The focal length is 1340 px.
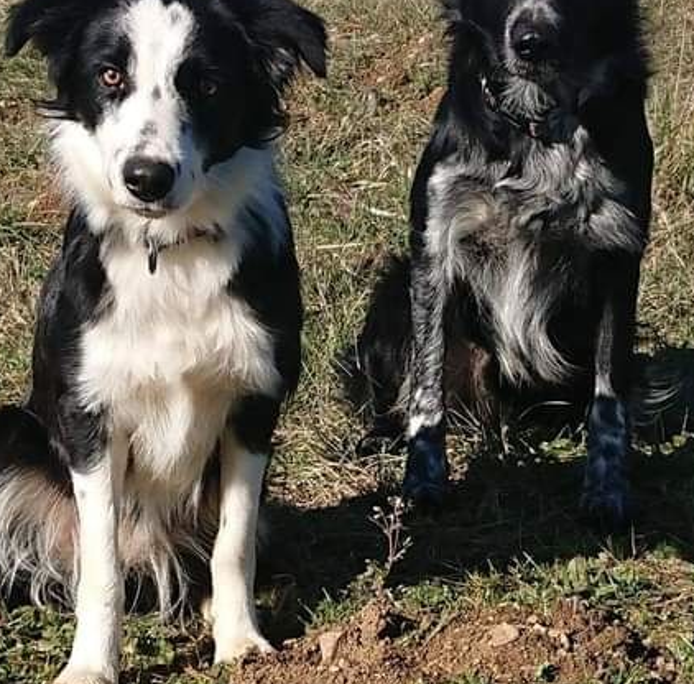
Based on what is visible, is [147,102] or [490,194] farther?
[490,194]

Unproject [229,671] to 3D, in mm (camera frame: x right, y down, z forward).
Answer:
(-274, 768, 3193)

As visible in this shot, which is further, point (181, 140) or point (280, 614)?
point (280, 614)

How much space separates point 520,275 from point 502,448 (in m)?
0.66

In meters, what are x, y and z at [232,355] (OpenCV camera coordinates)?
(-0.26, 0.03, 3.07)

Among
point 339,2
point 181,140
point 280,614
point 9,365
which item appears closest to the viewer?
point 181,140

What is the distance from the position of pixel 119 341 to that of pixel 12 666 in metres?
0.86

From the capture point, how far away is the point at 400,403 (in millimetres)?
4693

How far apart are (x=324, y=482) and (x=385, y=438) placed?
413mm

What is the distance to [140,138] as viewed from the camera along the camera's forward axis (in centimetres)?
283

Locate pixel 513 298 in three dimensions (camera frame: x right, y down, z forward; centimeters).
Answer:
(53, -14, 425)

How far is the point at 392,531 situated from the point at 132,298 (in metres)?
0.97

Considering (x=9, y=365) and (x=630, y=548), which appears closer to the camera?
(x=630, y=548)

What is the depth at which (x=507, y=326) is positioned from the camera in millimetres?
4306

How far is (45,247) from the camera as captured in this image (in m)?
6.01

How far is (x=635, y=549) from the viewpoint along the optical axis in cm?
382

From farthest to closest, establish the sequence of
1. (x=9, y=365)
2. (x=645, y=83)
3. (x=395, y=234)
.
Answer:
1. (x=395, y=234)
2. (x=9, y=365)
3. (x=645, y=83)

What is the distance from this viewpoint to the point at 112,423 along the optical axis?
3102 millimetres

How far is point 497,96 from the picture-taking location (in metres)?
4.12

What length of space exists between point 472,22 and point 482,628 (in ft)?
6.17

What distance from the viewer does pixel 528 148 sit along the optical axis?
4067 millimetres

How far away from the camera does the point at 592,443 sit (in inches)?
163

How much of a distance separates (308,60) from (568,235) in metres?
1.26
